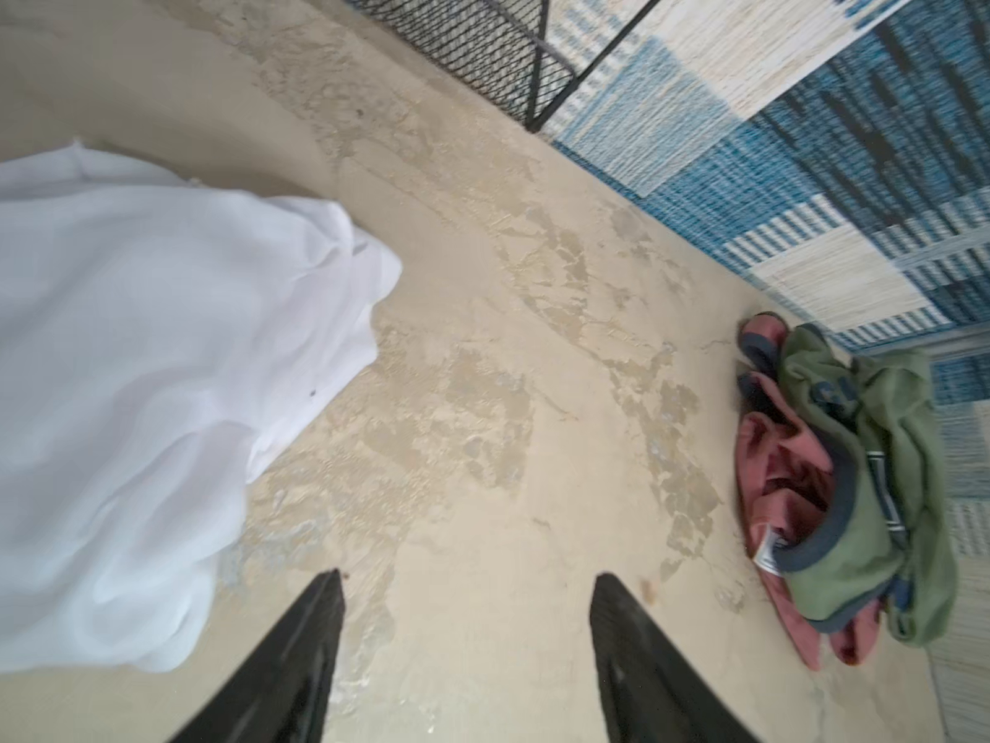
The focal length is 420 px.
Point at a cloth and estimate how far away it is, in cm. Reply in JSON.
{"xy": [132, 321], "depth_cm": 14.7}
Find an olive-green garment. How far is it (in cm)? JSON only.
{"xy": [866, 406], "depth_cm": 37.7}
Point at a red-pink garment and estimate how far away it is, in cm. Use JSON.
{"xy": [783, 462], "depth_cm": 41.9}
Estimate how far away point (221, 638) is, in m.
0.185
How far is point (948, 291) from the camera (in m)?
0.560
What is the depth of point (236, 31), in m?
0.260
